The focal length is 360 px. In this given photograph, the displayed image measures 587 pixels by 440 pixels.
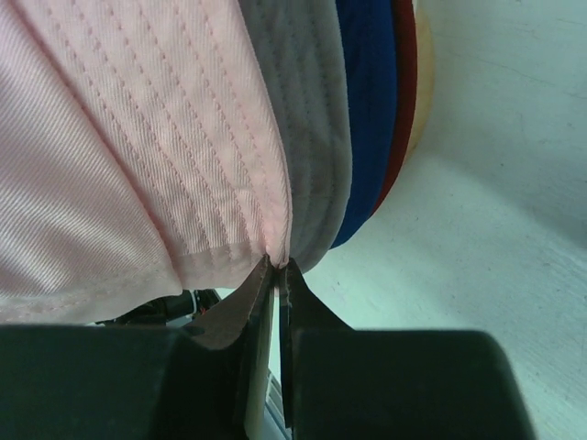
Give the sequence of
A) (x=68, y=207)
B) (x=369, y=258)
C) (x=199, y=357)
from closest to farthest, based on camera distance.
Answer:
(x=199, y=357)
(x=68, y=207)
(x=369, y=258)

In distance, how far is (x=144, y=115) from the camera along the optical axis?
133 mm

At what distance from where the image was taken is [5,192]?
0.442 ft

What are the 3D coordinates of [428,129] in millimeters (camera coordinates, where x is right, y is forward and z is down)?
(75, 199, -53)

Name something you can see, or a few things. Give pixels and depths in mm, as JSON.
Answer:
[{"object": "grey hat", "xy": [307, 119], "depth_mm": 126}]

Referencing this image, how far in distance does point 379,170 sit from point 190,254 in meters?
0.092

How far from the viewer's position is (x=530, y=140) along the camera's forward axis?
6.31 inches

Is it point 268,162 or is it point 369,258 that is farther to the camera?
point 369,258

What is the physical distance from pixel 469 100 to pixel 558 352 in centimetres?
13.0

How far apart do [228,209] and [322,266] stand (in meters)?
0.172

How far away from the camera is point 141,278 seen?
0.170m

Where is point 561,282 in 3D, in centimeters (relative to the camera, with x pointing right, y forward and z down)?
(12.3, 16.3, 2.6)

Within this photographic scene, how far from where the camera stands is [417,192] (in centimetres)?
21.4

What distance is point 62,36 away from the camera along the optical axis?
12.0 centimetres

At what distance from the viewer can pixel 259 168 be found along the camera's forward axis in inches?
5.39

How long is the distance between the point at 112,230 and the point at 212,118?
67 mm

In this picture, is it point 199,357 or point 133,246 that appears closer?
point 199,357

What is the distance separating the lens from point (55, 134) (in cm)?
13.2
